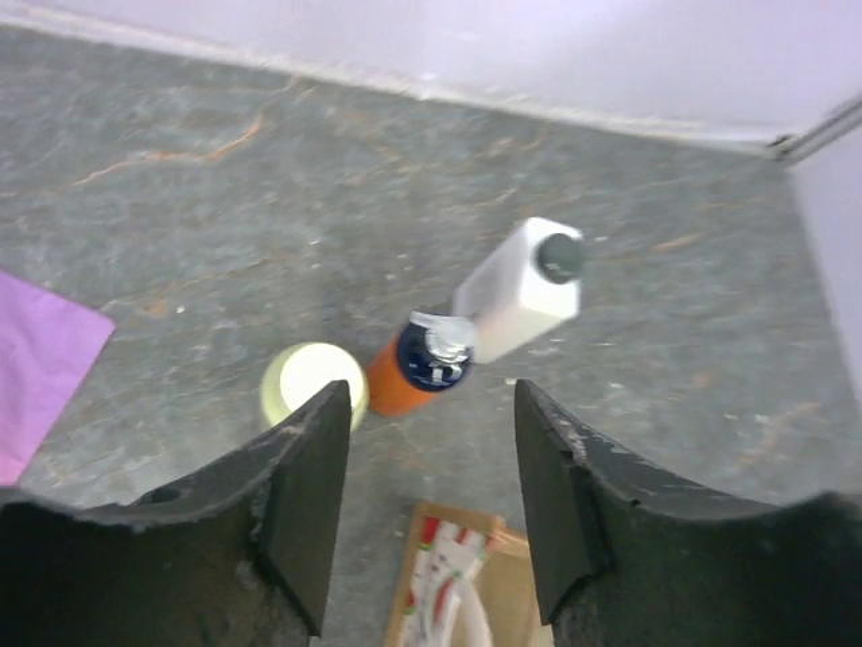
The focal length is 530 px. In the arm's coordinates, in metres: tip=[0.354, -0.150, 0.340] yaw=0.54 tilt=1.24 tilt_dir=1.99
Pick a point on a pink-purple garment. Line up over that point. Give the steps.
Pink-purple garment: pixel (51, 337)
Spot straight below the gripper: (308, 471)
Offset right in the image ≈ -0.204 m
Offset up in the image ≈ 0.095 m
Image right, in the arm's axes = (cos(yaw), sin(yaw)) = (cos(0.54), sin(0.54)) = (0.858, 0.514)
Image up, in the arm's axes = (-sin(yaw), cos(yaw)) = (-0.514, 0.858)
Move = offset right × image right + offset up × image up = -0.204 × (0.858, 0.514) + 0.095 × (-0.514, 0.858) = (-0.224, -0.023) m
Target = tip + move = (0.354, -0.150) + (-0.224, -0.023) = (0.130, -0.173) m
Distance to move = √((-0.224)² + (-0.023)²) = 0.225 m
Lined up before moving (within 0.02 m)? 0.225 ≥ 0.02, so no
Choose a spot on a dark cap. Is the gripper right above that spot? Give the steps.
Dark cap: pixel (560, 255)
Spot straight below the gripper: (308, 471)
Offset right in the image ≈ 0.146 m
Offset up in the image ≈ 0.138 m
Image right, in the arm's axes = (cos(yaw), sin(yaw)) = (cos(0.54), sin(0.54)) = (0.858, 0.514)
Image up, in the arm's axes = (-sin(yaw), cos(yaw)) = (-0.514, 0.858)
Move = offset right × image right + offset up × image up = 0.146 × (0.858, 0.514) + 0.138 × (-0.514, 0.858) = (0.054, 0.193) m
Target = tip + move = (0.354, -0.150) + (0.054, 0.193) = (0.408, 0.043) m
Distance to move = √(0.054² + 0.193²) = 0.200 m
Lined up (within 0.02 m)? 0.200 ≥ 0.02, so no
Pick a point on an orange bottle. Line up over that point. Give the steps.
Orange bottle: pixel (426, 360)
Spot straight below the gripper: (308, 471)
Offset right in the image ≈ 0.058 m
Offset up in the image ≈ 0.063 m
Image right, in the arm's axes = (cos(yaw), sin(yaw)) = (cos(0.54), sin(0.54)) = (0.858, 0.514)
Image up, in the arm's axes = (-sin(yaw), cos(yaw)) = (-0.514, 0.858)
Move = offset right × image right + offset up × image up = 0.058 × (0.858, 0.514) + 0.063 × (-0.514, 0.858) = (0.017, 0.084) m
Target = tip + move = (0.354, -0.150) + (0.017, 0.084) = (0.371, -0.066) m
Distance to move = √(0.017² + 0.084²) = 0.086 m
Lined up before moving (within 0.02 m)? 0.086 ≥ 0.02, so no
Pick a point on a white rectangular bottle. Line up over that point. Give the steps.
White rectangular bottle: pixel (521, 293)
Spot straight below the gripper: (308, 471)
Offset right in the image ≈ 0.124 m
Offset up in the image ≈ 0.114 m
Image right, in the arm's axes = (cos(yaw), sin(yaw)) = (cos(0.54), sin(0.54)) = (0.858, 0.514)
Image up, in the arm's axes = (-sin(yaw), cos(yaw)) = (-0.514, 0.858)
Move = offset right × image right + offset up × image up = 0.124 × (0.858, 0.514) + 0.114 × (-0.514, 0.858) = (0.048, 0.162) m
Target = tip + move = (0.354, -0.150) + (0.048, 0.162) = (0.402, 0.012) m
Distance to move = √(0.048² + 0.162²) = 0.169 m
Lined up before moving (within 0.02 m)? 0.169 ≥ 0.02, so no
